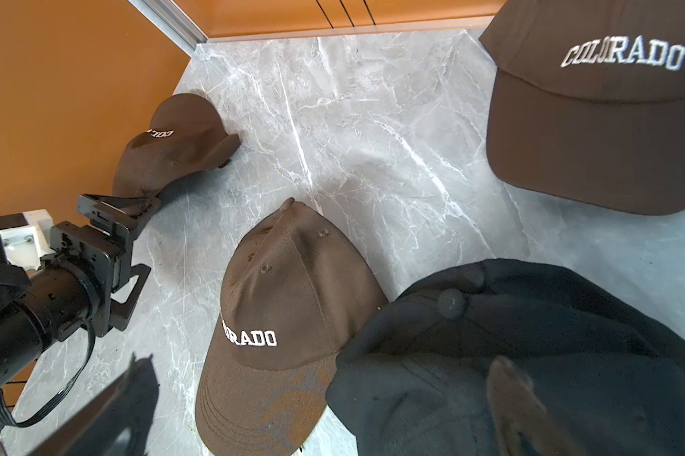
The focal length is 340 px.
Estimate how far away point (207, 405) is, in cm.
33.3
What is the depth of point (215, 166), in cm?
46.4
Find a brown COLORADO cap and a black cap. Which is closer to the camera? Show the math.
Brown COLORADO cap: pixel (187, 144), depth ≈ 45.3 cm
Black cap: pixel (406, 393), depth ≈ 15.6 cm
Depths: 15.6 < 45.3
Closer: black cap
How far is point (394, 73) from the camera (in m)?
0.41
